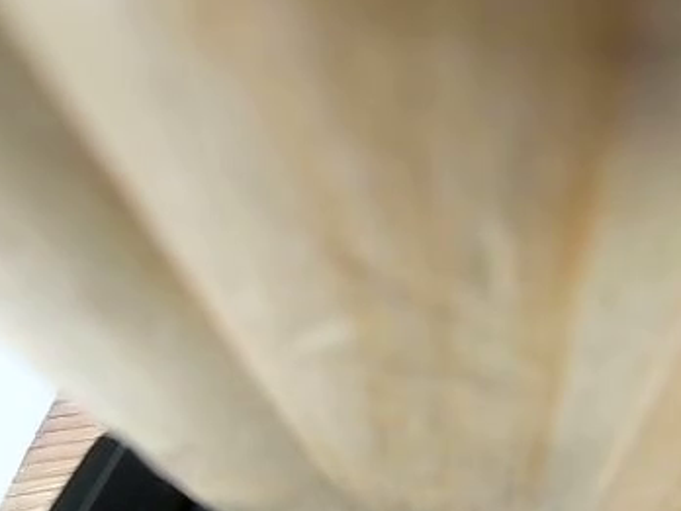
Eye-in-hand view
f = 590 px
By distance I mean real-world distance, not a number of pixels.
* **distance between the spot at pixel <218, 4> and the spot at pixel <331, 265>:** 1.4 in
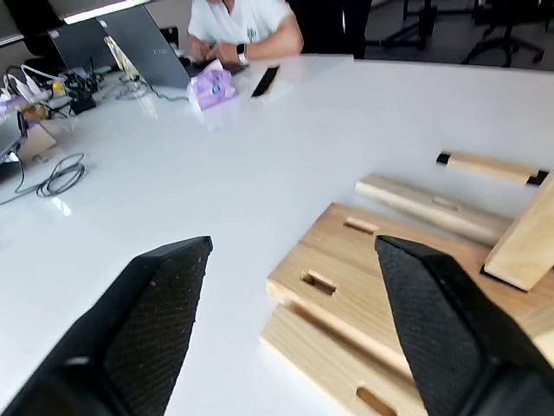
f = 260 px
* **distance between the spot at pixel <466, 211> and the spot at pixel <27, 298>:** 21.1 in
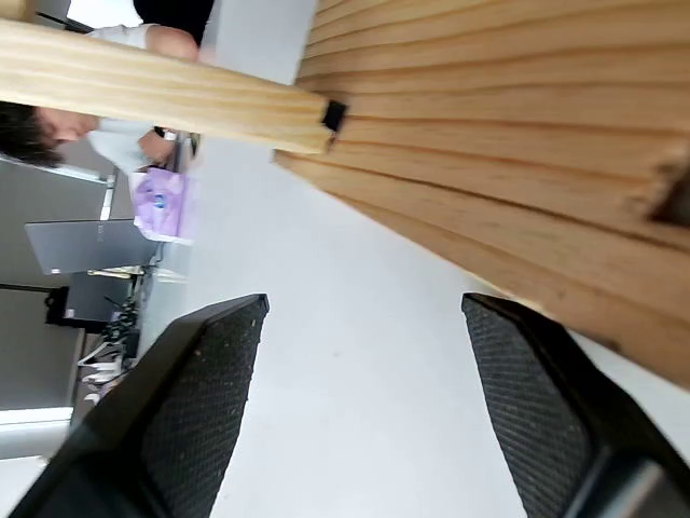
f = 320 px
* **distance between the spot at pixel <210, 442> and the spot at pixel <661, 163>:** 4.1 in
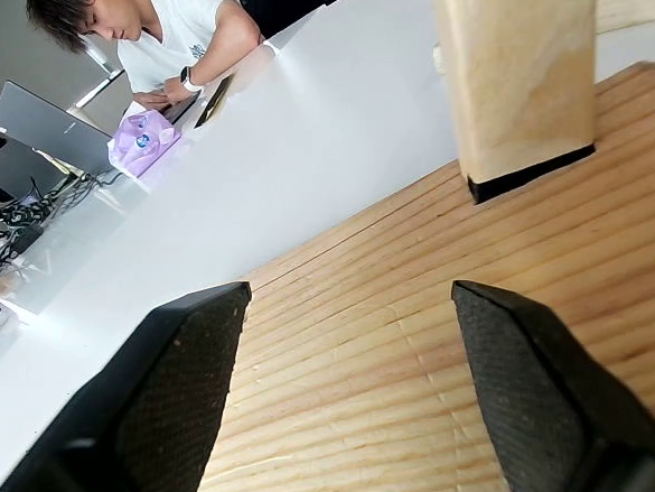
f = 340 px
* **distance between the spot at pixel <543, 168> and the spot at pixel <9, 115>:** 38.8 in
